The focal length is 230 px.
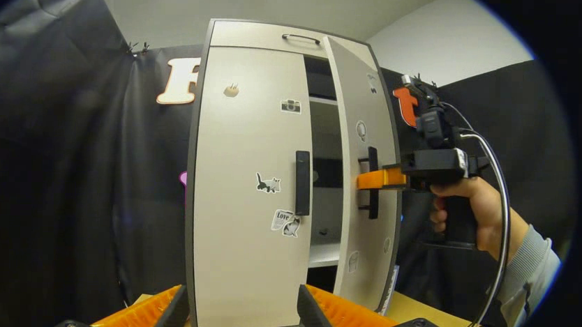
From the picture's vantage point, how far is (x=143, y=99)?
790 millimetres

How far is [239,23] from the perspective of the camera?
518 mm

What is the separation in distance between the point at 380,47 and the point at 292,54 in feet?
4.847

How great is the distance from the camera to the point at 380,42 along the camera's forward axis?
1526 mm

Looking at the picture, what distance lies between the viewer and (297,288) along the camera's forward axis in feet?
1.441

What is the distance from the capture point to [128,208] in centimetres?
70.5

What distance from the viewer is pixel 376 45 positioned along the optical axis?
157.9 centimetres

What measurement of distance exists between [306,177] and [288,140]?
3.91 inches

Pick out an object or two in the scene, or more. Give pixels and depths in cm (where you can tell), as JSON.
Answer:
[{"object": "shoe cabinet", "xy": [250, 180], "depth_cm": 44.0}, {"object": "black cloth wall", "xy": [509, 118]}]

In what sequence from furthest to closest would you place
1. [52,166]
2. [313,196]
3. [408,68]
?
1. [408,68]
2. [313,196]
3. [52,166]

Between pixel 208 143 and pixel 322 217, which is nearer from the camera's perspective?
pixel 208 143

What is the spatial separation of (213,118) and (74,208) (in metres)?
0.556

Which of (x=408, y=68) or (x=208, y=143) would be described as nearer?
(x=208, y=143)

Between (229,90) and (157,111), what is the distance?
540mm

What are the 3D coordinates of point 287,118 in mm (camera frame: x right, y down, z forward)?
(-6, -115, 491)

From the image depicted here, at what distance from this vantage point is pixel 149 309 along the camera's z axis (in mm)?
80

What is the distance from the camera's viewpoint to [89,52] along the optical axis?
0.416 meters

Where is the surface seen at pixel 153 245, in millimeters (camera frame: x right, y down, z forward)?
(-548, 373, 717)
